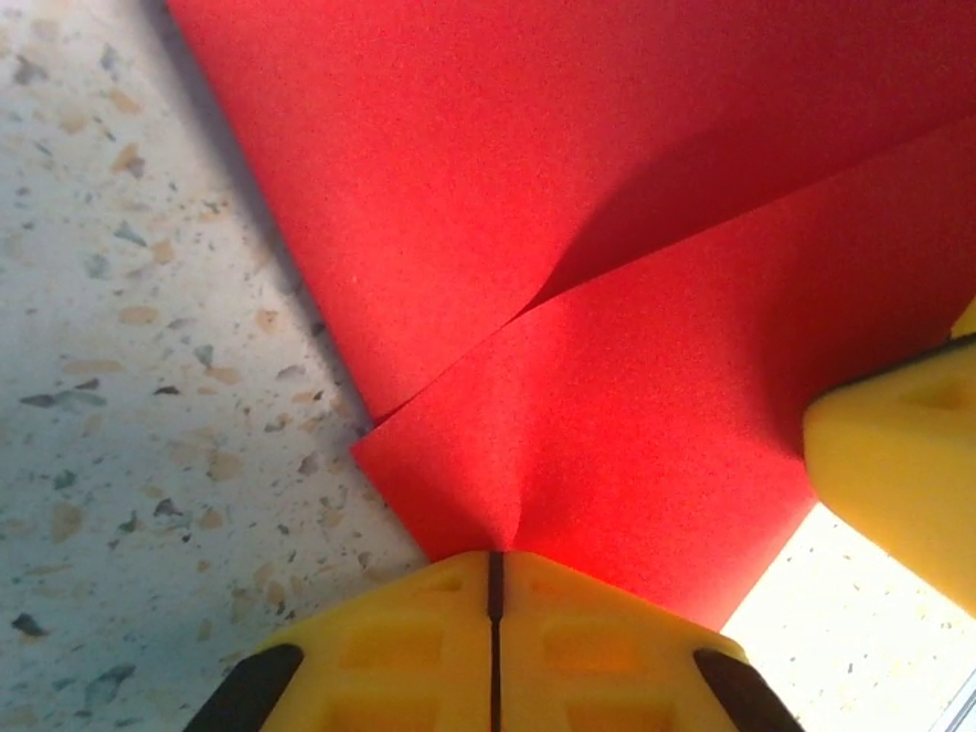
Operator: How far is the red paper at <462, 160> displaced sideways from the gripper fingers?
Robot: Left: 0.4cm.
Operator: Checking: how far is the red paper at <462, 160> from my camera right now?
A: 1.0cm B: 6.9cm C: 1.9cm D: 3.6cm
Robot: B
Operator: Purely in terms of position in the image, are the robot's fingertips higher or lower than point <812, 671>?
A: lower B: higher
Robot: B
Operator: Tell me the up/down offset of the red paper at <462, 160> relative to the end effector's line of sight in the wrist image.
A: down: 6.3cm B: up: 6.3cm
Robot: B
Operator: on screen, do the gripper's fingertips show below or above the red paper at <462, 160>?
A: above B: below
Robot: B
